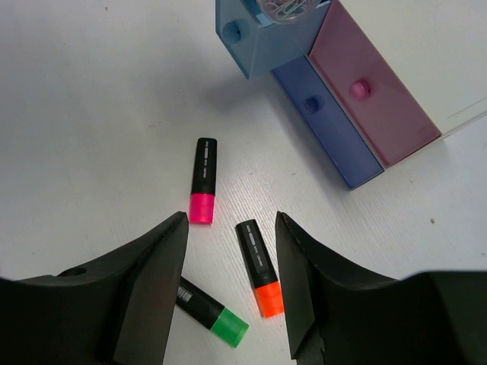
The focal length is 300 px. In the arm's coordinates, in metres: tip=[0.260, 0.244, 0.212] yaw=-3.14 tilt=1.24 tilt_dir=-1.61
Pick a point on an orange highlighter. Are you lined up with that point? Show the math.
Orange highlighter: at (259, 266)
Where the gripper would land if lowered vertically: (217, 260)
Gap right in the picture ≈ 0.045 m
Gap up in the picture ≈ -0.007 m
Picture right, in the arm's axes = (cos(yaw), sin(yaw)) = (cos(-3.14), sin(-3.14)) = (-1.000, -0.002)
Picture up, in the arm's axes = (-sin(yaw), cos(yaw)) = (0.002, -1.000)
Move = gap right · picture right + gap up · picture up = 0.045 · (-1.000, -0.002) + (-0.007) · (0.002, -1.000) = (-0.045, 0.007) m
Goal = tip + move = (0.260, 0.244) + (-0.045, 0.007) = (0.215, 0.251) m
Length of the move = √((-0.045)² + 0.007²) = 0.046 m
Lined up (within 0.02 m)? 0.046 ≥ 0.02, so no
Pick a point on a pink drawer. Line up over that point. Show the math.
Pink drawer: at (373, 99)
Where the gripper would land if lowered vertically: (217, 260)
Gap right in the picture ≈ 0.133 m
Gap up in the picture ≈ 0.134 m
Picture right, in the arm's axes = (cos(yaw), sin(yaw)) = (cos(-3.14), sin(-3.14)) = (-1.000, -0.002)
Picture up, in the arm's axes = (-sin(yaw), cos(yaw)) = (0.002, -1.000)
Move = gap right · picture right + gap up · picture up = 0.133 · (-1.000, -0.002) + 0.134 · (0.002, -1.000) = (-0.133, -0.134) m
Goal = tip + move = (0.260, 0.244) + (-0.133, -0.134) = (0.127, 0.110) m
Length of the move = √((-0.133)² + (-0.134)²) = 0.189 m
Lined up before the move (within 0.02 m)? 0.189 ≥ 0.02, so no
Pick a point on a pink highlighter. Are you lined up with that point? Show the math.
Pink highlighter: at (203, 179)
Where the gripper would land if lowered vertically: (217, 260)
Gap right in the picture ≈ -0.020 m
Gap up in the picture ≈ 0.089 m
Picture right, in the arm's axes = (cos(yaw), sin(yaw)) = (cos(-3.14), sin(-3.14)) = (-1.000, -0.002)
Picture up, in the arm's axes = (-sin(yaw), cos(yaw)) = (0.002, -1.000)
Move = gap right · picture right + gap up · picture up = -0.020 · (-1.000, -0.002) + 0.089 · (0.002, -1.000) = (0.020, -0.089) m
Goal = tip + move = (0.260, 0.244) + (0.020, -0.089) = (0.280, 0.155) m
Length of the move = √(0.020² + (-0.089)²) = 0.091 m
Lined up (within 0.02 m)? 0.091 ≥ 0.02, so no
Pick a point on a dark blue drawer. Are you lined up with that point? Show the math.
Dark blue drawer: at (323, 125)
Where the gripper would land if lowered vertically: (217, 260)
Gap right in the picture ≈ 0.121 m
Gap up in the picture ≈ 0.160 m
Picture right, in the arm's axes = (cos(yaw), sin(yaw)) = (cos(-3.14), sin(-3.14)) = (-1.000, -0.002)
Picture up, in the arm's axes = (-sin(yaw), cos(yaw)) = (0.002, -1.000)
Move = gap right · picture right + gap up · picture up = 0.121 · (-1.000, -0.002) + 0.160 · (0.002, -1.000) = (-0.121, -0.160) m
Goal = tip + move = (0.260, 0.244) + (-0.121, -0.160) = (0.139, 0.084) m
Length of the move = √((-0.121)² + (-0.160)²) = 0.201 m
Lined up (within 0.02 m)? 0.201 ≥ 0.02, so no
